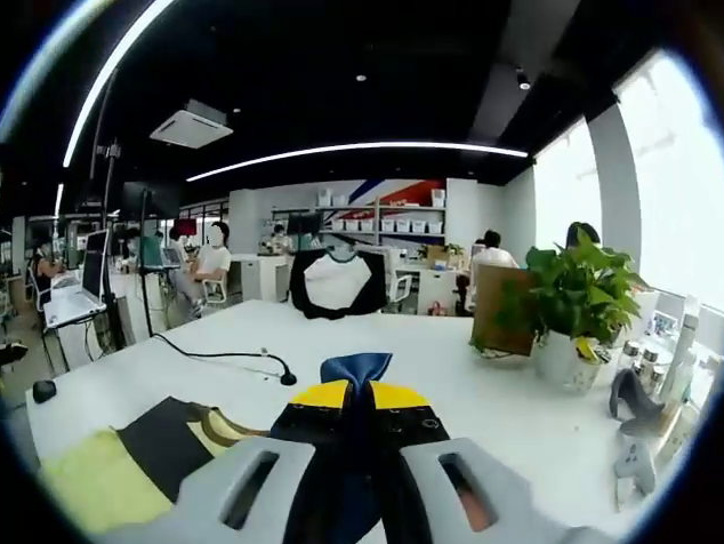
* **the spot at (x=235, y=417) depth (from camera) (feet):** 1.1
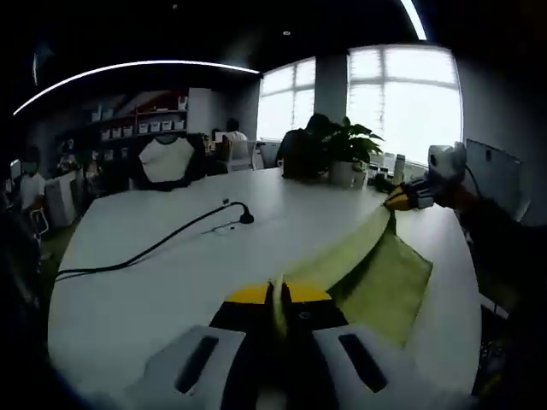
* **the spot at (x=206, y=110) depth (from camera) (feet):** 14.3
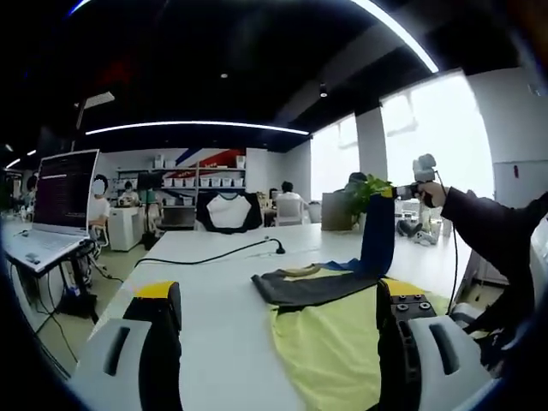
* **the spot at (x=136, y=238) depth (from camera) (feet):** 9.1
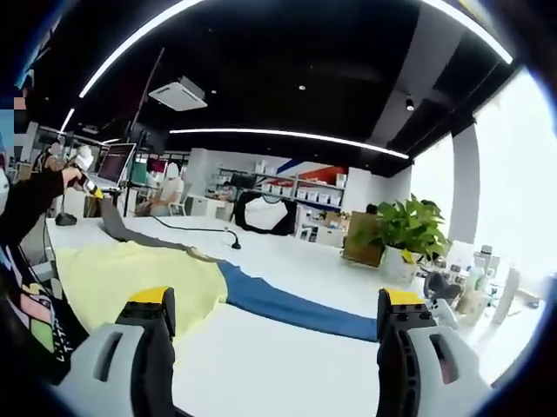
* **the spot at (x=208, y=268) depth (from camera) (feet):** 1.4
